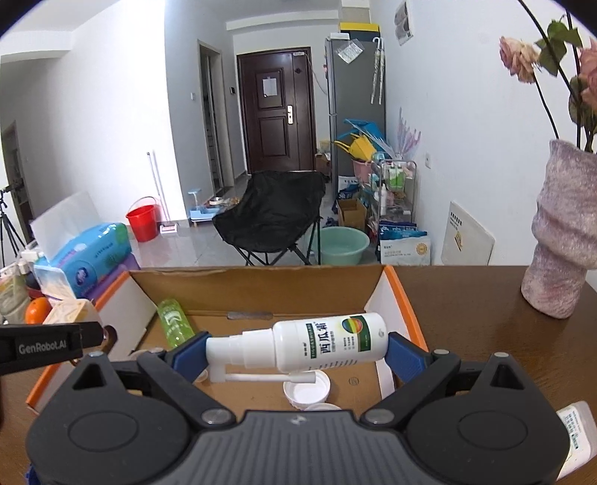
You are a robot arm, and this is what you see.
- What's the depth to the surface at column 358, row 97? Measure in feet. Just the number.
= 7.5
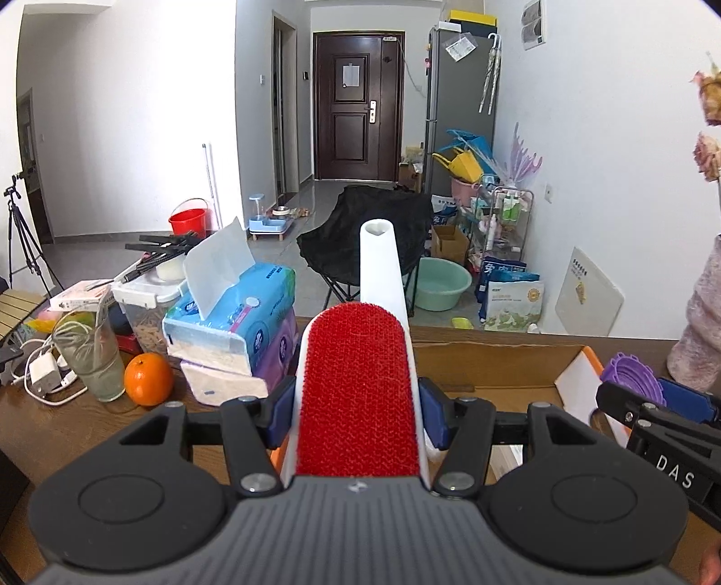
- What's the depth to the surface at column 241, row 43? Measure in feet. Just the number.
= 6.4
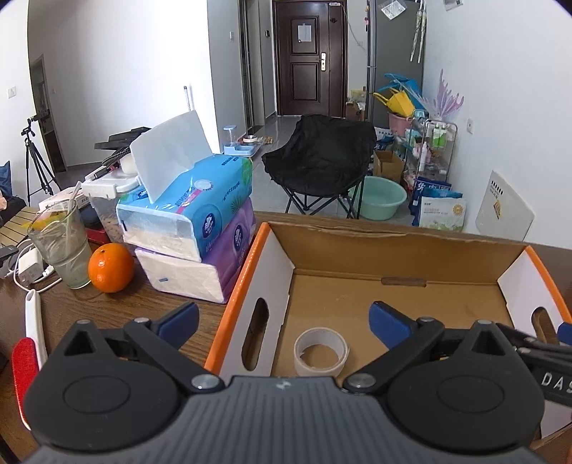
- What's the depth to the surface at column 215, row 147? Measure in feet. Just the number.
= 8.3
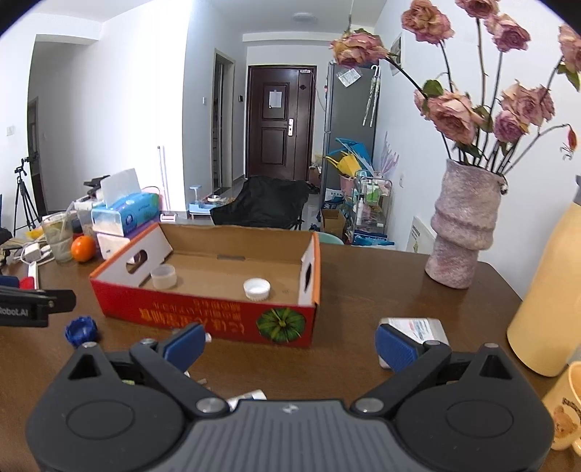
- What's the depth to the surface at column 434, row 137? Measure in feet. Just the number.
= 3.7
